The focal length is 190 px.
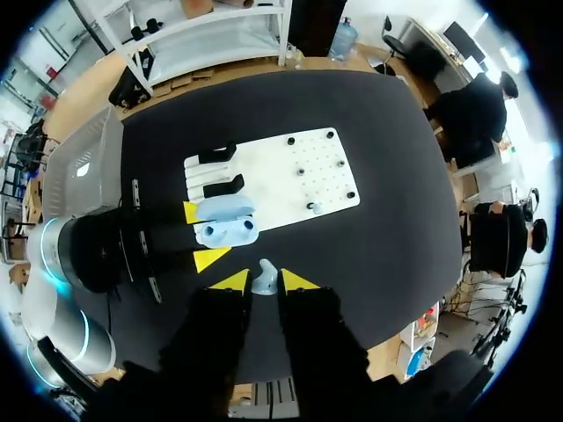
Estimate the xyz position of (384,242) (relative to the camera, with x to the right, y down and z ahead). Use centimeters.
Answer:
(22.6, 7.4, 31.4)

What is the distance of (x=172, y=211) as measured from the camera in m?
0.158

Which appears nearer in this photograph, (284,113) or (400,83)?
(284,113)

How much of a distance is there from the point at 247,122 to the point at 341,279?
34.2cm

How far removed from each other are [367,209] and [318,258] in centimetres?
13.2

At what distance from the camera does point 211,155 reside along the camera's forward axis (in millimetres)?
292

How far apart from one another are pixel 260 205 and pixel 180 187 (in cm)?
15.0

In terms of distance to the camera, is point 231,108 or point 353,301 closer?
point 353,301

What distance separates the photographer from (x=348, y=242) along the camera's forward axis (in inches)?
12.22

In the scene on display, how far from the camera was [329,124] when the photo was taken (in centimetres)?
34.2

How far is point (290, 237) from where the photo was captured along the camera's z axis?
0.306 meters

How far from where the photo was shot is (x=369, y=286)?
0.301 m

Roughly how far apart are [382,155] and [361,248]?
20.3 cm

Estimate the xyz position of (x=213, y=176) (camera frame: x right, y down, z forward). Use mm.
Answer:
(-99, -50, 309)

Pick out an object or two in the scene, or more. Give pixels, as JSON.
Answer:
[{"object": "small light blue earbud", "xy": [265, 278]}]

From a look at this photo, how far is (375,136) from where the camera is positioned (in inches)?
13.59

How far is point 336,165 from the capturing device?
325 millimetres

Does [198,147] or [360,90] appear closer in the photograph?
[198,147]
